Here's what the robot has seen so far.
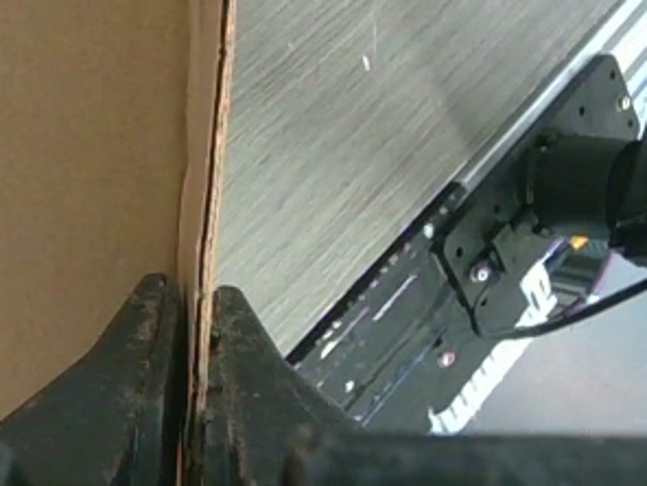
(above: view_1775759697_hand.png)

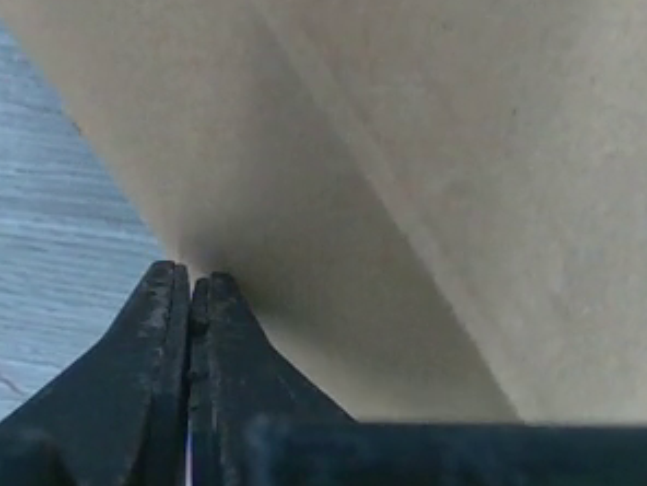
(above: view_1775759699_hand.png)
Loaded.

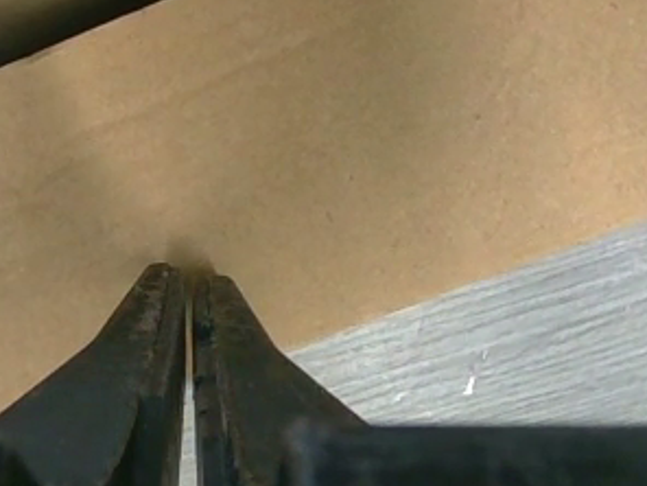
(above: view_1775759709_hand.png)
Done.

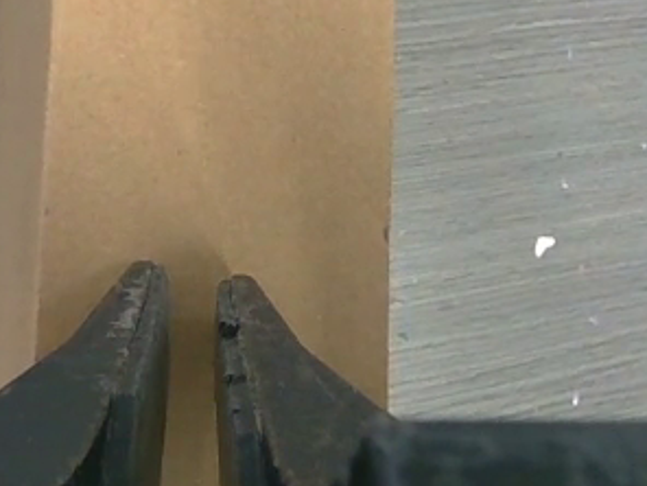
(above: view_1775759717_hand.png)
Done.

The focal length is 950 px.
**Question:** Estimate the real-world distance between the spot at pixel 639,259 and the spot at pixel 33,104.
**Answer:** Approximately 31.8cm.

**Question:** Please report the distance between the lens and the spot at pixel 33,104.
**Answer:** Approximately 15.4cm.

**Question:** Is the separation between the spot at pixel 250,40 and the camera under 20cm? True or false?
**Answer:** True.

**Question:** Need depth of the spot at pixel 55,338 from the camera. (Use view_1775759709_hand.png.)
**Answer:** Approximately 14.9cm.

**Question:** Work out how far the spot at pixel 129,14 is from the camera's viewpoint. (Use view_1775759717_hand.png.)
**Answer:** Approximately 14.9cm.

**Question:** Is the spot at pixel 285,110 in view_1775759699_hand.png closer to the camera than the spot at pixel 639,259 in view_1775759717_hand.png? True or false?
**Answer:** True.

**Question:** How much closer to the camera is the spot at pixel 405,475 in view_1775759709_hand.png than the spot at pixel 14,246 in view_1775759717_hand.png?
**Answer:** 13.4cm.

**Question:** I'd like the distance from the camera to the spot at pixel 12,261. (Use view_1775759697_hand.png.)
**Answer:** Approximately 14.3cm.

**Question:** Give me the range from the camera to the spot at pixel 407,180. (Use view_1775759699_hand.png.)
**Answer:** Approximately 14.7cm.

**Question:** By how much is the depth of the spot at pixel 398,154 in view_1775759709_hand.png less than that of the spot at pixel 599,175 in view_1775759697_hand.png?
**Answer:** 43.1cm.

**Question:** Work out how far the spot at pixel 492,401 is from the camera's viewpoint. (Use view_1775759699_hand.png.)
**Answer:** Approximately 15.8cm.

